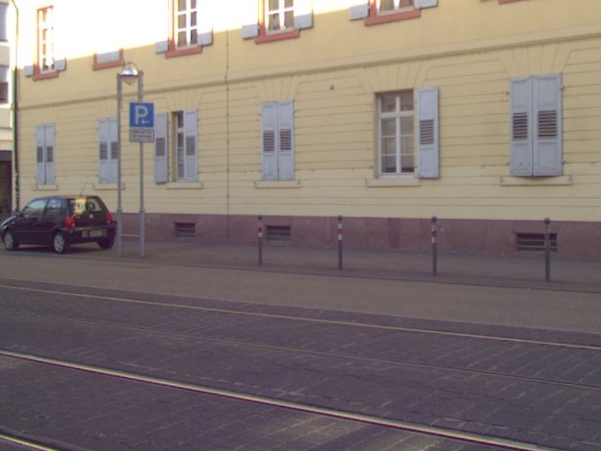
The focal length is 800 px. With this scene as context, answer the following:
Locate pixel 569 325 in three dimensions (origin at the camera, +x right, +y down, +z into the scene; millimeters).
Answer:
(2916, 1051, 8824)

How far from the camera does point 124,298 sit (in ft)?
36.3

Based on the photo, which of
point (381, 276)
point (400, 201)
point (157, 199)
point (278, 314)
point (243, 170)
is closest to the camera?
point (278, 314)

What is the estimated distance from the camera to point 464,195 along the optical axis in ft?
57.9

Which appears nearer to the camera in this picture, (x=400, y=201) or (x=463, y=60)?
(x=463, y=60)

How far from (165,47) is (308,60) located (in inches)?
210

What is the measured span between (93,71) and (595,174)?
639 inches

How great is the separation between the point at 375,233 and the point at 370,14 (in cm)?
509

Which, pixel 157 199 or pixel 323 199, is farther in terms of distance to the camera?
pixel 157 199

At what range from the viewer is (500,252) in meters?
17.2

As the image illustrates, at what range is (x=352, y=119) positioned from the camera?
19399 millimetres

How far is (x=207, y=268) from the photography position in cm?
1668

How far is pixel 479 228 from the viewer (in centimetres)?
1743

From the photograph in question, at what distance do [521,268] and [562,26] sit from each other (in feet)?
16.5

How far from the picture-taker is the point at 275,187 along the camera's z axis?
2096 centimetres

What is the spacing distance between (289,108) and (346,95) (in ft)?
5.91

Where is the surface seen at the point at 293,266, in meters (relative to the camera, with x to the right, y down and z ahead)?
(-0.14, 0.80, 16.51)

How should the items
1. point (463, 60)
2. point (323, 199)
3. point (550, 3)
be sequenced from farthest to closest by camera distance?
point (323, 199) → point (463, 60) → point (550, 3)

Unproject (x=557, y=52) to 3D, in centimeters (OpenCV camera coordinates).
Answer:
(521, -341, 1620)

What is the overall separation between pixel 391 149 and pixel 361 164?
0.88m

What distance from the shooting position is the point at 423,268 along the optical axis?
15261 mm

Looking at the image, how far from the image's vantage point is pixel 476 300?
11.3 metres
